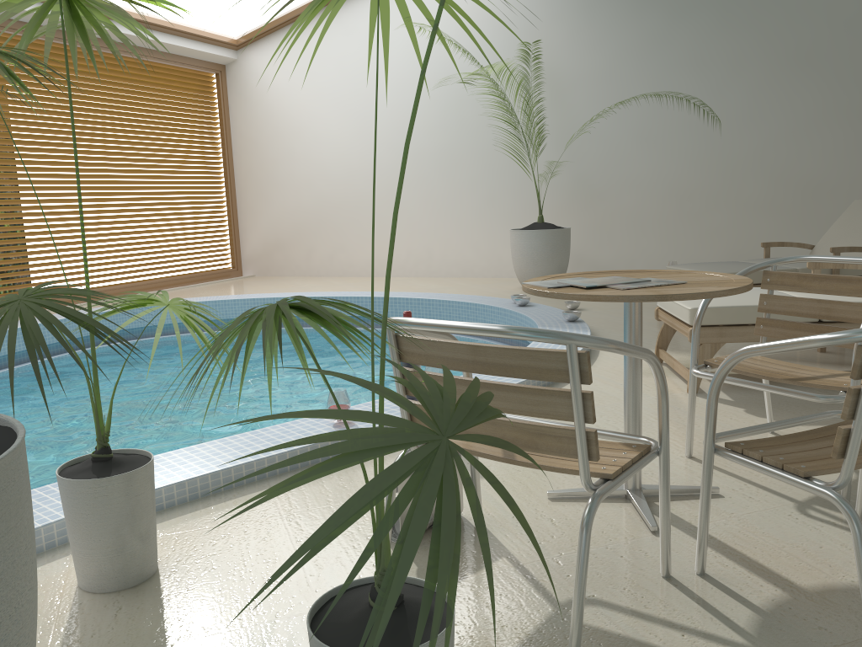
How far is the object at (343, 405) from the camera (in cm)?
320.2
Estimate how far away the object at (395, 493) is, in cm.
229.9
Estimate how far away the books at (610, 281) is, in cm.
232.2
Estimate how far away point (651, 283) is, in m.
2.276
